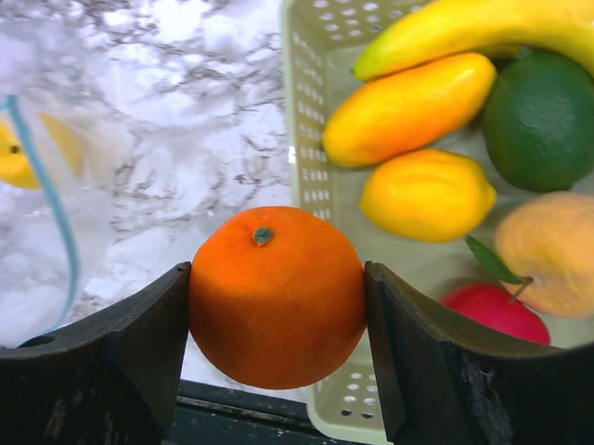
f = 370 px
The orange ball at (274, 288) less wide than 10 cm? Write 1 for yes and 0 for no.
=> 1
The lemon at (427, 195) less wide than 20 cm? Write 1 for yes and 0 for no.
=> 1
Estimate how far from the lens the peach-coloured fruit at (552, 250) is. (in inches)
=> 7.8
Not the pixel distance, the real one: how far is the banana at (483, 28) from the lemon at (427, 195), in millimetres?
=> 100
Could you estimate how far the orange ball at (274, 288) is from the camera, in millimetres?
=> 118
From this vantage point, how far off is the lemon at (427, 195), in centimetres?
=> 22.9
